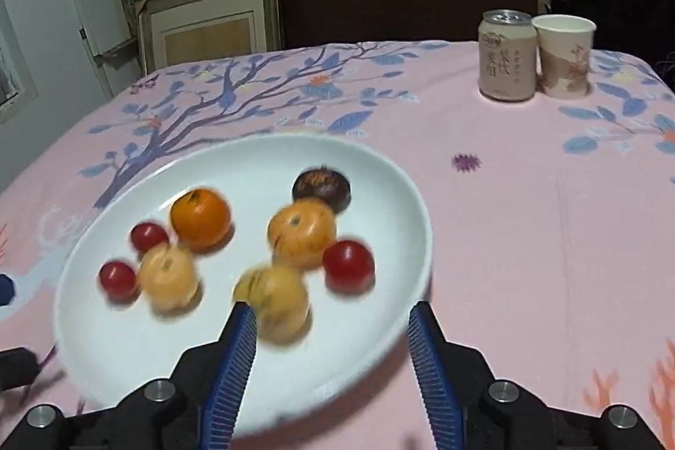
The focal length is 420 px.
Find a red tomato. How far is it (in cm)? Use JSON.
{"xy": [348, 264], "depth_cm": 23.2}
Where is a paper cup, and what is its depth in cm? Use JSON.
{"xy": [565, 39], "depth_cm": 35.3}
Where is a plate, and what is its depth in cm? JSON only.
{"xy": [112, 349], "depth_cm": 22.8}
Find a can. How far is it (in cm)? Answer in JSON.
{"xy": [505, 33], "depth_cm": 36.8}
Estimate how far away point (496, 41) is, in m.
0.38
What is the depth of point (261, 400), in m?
0.19
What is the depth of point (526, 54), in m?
0.38
